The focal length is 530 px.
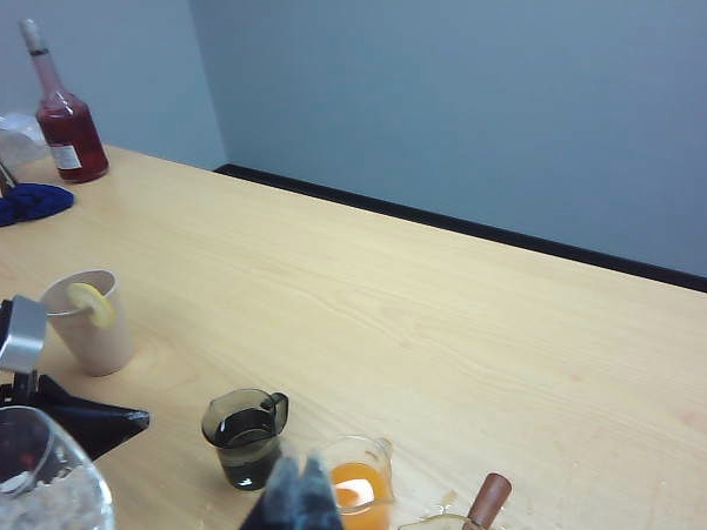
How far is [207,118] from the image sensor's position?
2433mm

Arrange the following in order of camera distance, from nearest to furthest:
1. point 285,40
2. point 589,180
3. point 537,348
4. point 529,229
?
point 537,348
point 589,180
point 529,229
point 285,40

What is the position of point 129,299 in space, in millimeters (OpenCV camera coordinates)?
(-284, 43, 682)

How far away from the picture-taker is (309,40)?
1933 mm

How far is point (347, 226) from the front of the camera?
0.789m

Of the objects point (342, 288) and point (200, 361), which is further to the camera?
point (342, 288)

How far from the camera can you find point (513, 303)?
0.608 m

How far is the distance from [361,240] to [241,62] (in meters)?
1.724

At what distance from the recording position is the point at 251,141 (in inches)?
96.77

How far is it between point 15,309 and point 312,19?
5.790 ft

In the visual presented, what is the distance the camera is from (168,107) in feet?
7.356

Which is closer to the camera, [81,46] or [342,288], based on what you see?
[342,288]

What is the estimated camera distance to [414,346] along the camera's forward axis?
56.3 centimetres

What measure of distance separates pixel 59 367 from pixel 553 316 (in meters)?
0.539

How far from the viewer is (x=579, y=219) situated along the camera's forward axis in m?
1.693

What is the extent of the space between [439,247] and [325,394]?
286 millimetres

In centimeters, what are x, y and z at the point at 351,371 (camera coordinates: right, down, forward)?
(-0.2, 10.8, 54.1)

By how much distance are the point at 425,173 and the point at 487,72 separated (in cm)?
45.1

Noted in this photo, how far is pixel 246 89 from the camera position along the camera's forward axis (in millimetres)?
2278

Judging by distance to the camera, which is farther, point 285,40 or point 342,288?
point 285,40

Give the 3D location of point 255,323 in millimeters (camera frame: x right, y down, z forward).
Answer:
(-113, 68, 619)

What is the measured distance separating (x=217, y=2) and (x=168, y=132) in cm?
55.7

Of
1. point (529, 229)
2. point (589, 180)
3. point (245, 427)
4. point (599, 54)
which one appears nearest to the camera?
point (245, 427)
